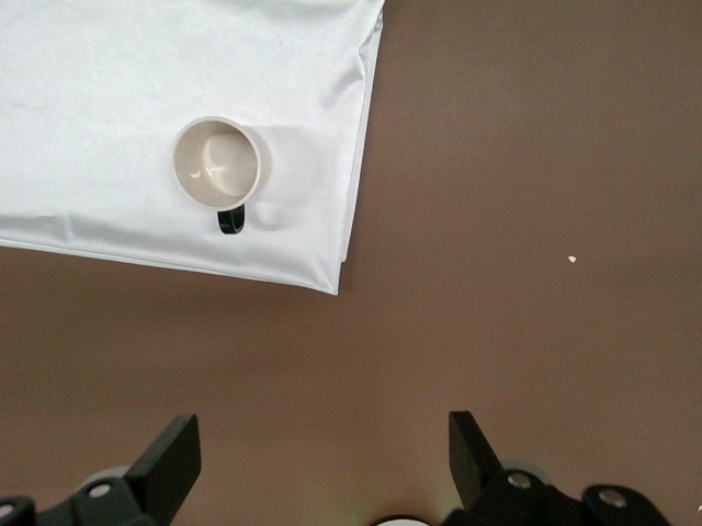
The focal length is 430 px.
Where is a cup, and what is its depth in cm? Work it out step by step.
Location: (215, 156)
Opposite edges: (192, 197), (253, 141)
Size in the image = √((253 - 192)² + (197 - 141)²) = 83 px
Real size ≈ 10.0 cm
Depth = focal length · real size / size in the image = 430 · 10.0 / 83 = 51.8 cm
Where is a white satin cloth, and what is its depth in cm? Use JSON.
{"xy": [103, 79], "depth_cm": 49.4}
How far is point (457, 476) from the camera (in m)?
0.14
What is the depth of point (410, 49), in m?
0.48
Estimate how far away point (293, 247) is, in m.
0.54
